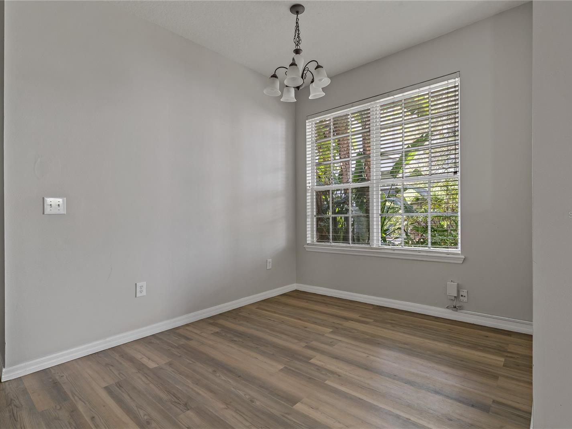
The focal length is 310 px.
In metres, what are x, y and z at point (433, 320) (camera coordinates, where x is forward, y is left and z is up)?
(2.93, -1.37, -0.98)

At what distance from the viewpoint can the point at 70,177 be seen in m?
2.21

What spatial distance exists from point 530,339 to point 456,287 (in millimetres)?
628

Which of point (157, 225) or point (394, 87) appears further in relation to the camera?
point (394, 87)

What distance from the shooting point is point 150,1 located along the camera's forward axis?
7.91 feet

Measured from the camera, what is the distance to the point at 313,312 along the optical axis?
10.5 feet

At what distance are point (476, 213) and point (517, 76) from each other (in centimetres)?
116

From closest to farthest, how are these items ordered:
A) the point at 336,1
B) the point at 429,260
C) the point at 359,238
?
the point at 336,1
the point at 429,260
the point at 359,238

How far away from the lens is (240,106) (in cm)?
349

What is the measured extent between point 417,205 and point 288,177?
165 cm

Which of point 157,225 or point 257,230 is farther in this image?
point 257,230

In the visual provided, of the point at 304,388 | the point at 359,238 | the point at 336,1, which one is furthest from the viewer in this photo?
the point at 359,238

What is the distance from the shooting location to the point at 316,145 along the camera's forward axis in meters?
4.05

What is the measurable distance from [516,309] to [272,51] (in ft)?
10.7

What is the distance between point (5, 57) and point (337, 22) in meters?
2.44

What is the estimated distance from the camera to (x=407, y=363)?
2.08 m

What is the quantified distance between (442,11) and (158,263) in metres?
3.21

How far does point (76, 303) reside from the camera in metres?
2.23

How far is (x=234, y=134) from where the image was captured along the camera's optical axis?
342 centimetres

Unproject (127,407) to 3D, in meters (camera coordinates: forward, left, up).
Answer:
(1.62, 0.82, -1.00)

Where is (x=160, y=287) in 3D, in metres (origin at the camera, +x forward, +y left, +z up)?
(2.73, 1.10, -0.64)

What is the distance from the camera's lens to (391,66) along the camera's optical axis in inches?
131

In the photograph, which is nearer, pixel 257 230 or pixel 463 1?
pixel 463 1
